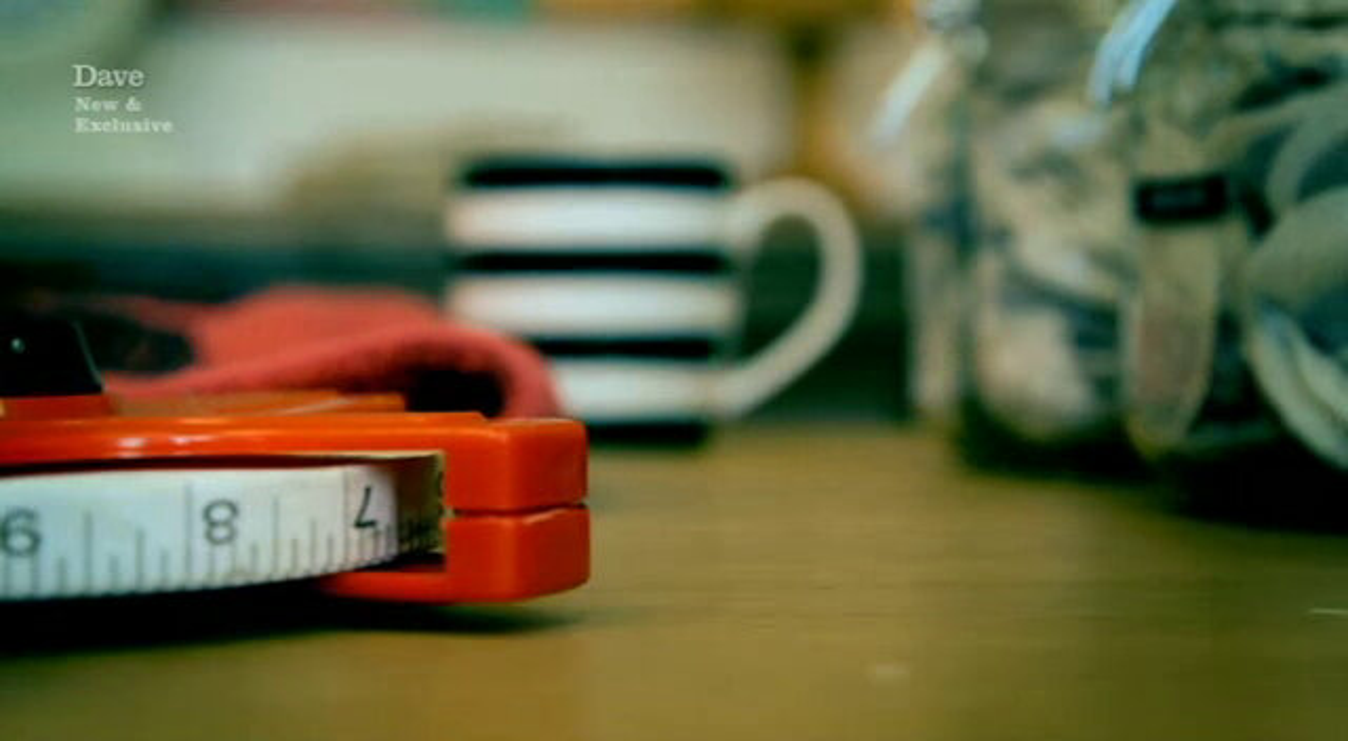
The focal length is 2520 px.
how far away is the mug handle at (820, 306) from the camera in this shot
Its depth is about 85.1 centimetres.
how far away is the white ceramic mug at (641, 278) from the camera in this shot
Its depth is about 72.7 centimetres.
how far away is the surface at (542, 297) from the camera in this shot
Its depth is about 72.0 centimetres.
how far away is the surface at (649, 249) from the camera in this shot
Its depth is about 73.0 centimetres.
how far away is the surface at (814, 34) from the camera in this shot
Its depth is about 97.6 centimetres.
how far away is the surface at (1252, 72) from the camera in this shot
Its depth is about 50.5 centimetres.
